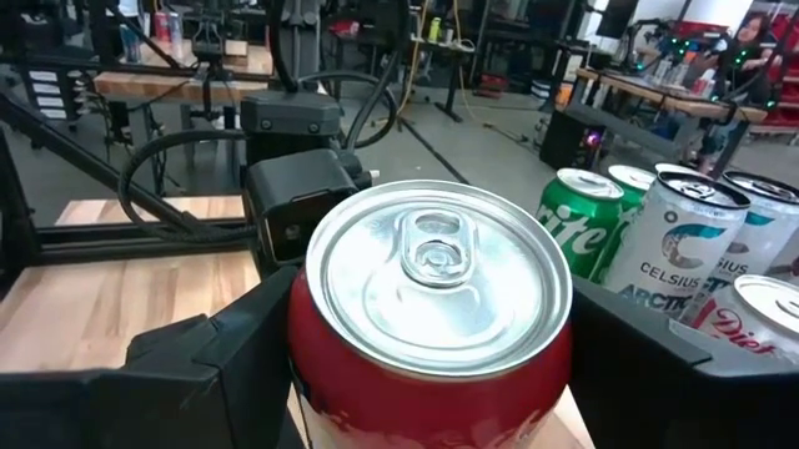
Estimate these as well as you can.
Prompt: What left/right and up/down correction puts the silver can seen at (747, 316) dead ahead of the jaws (centimeters)? Digits only. Positive means right and down.
Response: [+17.5, +6.7]

Prompt: How far to the left or right of where the gripper is pointing is the green can seen at (578, 212) (centimeters)? Digits only. Use signs: + is right.
Response: +13.4

Prompt: What's the camera depth reading for the green can seen at (578, 212) (centimeters)? Digits only.
Response: 32.3

Prompt: What's the approach-axis offset to the silver can seen at (747, 316) from the fingertips (centimeters)? Digits only.
Response: 8.7

